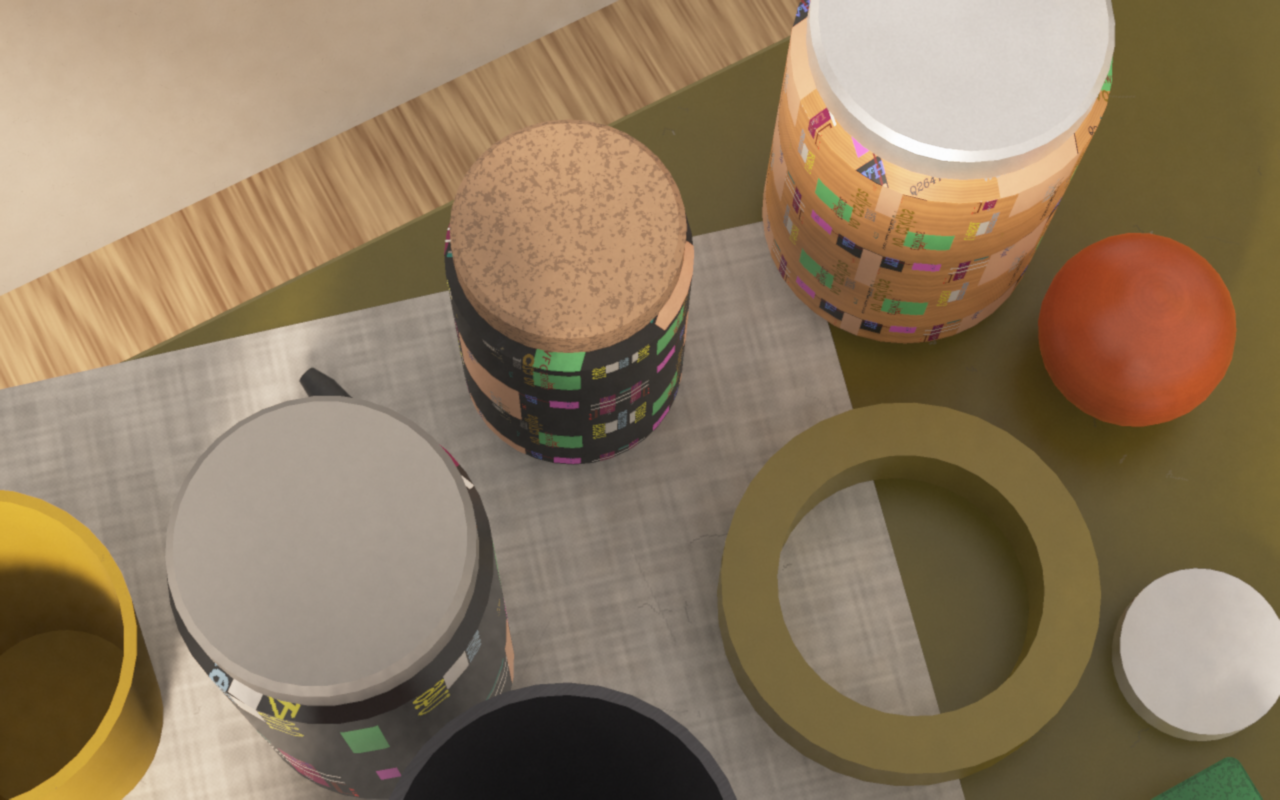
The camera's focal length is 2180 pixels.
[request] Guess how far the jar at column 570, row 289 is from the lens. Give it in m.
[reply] 0.552 meters
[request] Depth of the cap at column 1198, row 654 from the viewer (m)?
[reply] 0.627 meters
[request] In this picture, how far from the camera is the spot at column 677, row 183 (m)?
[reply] 0.683 meters
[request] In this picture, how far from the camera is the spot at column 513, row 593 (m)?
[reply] 0.641 meters
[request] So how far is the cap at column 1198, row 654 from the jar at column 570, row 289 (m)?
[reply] 0.218 meters
